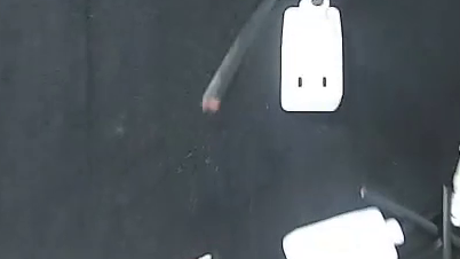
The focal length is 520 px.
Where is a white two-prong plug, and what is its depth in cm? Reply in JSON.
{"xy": [311, 45], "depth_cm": 24.1}
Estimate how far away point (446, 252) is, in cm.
25.8
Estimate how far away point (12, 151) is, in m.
0.266
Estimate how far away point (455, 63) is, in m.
0.261
